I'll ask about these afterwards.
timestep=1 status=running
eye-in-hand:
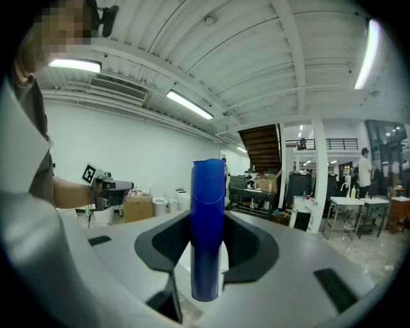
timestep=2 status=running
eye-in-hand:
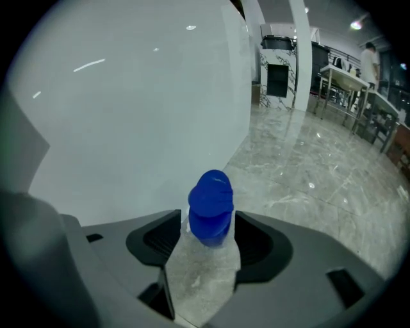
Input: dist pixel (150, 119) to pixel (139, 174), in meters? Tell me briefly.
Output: Approximately 0.07 meters.
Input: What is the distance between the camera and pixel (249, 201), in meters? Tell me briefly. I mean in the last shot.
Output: Roughly 0.23 meters from the viewpoint.
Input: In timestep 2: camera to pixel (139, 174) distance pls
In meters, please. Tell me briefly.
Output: Looks like 0.11 meters.
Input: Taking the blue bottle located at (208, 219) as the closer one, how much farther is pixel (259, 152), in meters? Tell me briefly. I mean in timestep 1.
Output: The gap is 3.34 meters.
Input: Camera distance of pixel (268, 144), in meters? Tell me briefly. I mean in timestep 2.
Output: 0.41 meters, roughly.
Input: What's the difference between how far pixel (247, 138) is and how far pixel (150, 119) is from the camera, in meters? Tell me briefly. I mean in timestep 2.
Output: Approximately 0.36 meters.
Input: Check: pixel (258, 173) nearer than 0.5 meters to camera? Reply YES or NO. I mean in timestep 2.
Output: YES
